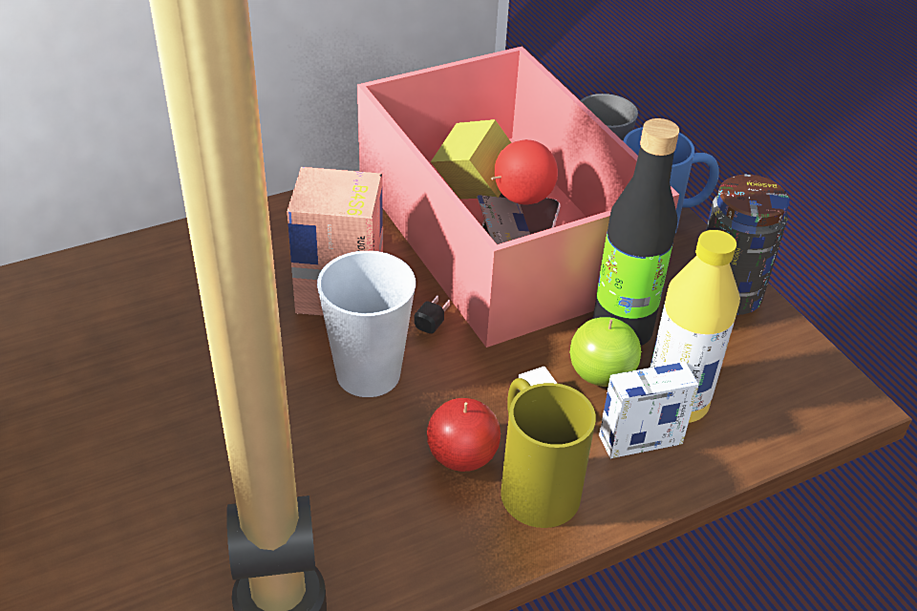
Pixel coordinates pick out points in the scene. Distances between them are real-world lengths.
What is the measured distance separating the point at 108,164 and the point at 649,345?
0.740 meters

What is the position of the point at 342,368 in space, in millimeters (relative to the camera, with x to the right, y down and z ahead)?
(-103, 56, 982)

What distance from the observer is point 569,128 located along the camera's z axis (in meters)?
1.181

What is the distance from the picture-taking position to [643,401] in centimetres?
91.7

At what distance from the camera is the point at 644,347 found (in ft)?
3.485

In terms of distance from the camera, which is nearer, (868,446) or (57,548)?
(57,548)

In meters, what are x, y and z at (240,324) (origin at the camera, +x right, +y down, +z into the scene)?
(-0.114, 0.010, 0.576)

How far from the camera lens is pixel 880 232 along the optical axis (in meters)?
2.370

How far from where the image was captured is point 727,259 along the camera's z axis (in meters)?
0.884

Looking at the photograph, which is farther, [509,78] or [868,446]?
[509,78]

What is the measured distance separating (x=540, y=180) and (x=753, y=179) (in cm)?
20.4

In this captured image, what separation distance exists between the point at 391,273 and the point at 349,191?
9.4 cm

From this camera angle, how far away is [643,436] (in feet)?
3.119

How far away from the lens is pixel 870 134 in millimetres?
2650

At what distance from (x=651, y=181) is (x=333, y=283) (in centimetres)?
29.0

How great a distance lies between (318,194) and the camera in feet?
3.318

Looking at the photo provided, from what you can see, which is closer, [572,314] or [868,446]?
[868,446]
